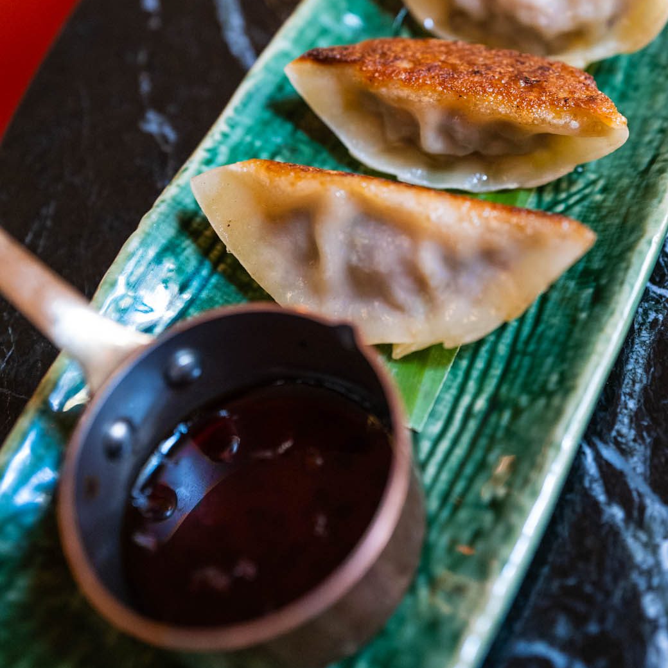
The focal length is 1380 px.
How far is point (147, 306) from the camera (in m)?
0.297
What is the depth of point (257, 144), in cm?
33.4
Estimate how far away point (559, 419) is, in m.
0.267
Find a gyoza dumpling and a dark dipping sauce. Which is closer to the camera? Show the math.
Gyoza dumpling: at (388, 251), depth ~ 30.8 cm
Dark dipping sauce: at (253, 504), depth ~ 26.3 cm
Depths: 26.3 < 30.8
Answer: dark dipping sauce
